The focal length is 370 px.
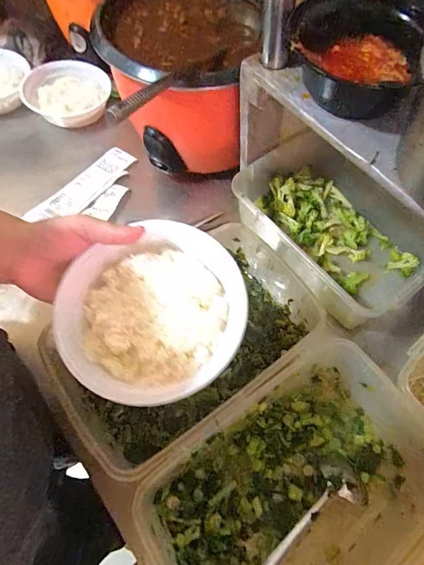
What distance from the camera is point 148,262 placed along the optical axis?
0.380 meters

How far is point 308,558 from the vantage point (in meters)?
0.430

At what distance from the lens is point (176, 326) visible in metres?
0.352

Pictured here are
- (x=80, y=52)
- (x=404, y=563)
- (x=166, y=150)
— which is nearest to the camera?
(x=404, y=563)

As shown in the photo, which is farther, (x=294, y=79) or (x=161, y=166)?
(x=161, y=166)

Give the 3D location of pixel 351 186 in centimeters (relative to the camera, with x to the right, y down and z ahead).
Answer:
(25.7, -17.5, 64.4)

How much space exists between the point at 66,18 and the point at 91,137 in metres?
0.228

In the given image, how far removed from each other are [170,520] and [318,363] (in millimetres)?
243

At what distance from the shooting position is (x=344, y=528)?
43.8 centimetres

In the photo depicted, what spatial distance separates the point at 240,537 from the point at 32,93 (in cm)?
86.7

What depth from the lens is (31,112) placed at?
787 millimetres

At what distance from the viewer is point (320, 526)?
0.452m

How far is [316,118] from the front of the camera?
429 mm

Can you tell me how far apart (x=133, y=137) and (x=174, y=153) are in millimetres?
131

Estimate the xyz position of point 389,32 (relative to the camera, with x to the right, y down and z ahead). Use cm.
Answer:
(22.0, -30.8, 42.9)

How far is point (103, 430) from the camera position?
47.2 centimetres

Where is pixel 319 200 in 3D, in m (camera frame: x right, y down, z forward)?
(0.200, -0.149, 0.653)

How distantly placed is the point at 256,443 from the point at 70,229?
33.6cm

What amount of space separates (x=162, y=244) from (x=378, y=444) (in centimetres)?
38.3

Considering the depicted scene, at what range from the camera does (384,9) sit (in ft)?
1.402

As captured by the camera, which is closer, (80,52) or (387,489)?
(387,489)

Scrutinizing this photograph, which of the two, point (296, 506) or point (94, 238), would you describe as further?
point (296, 506)

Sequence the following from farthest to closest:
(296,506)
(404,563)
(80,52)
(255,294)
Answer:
(80,52)
(255,294)
(296,506)
(404,563)
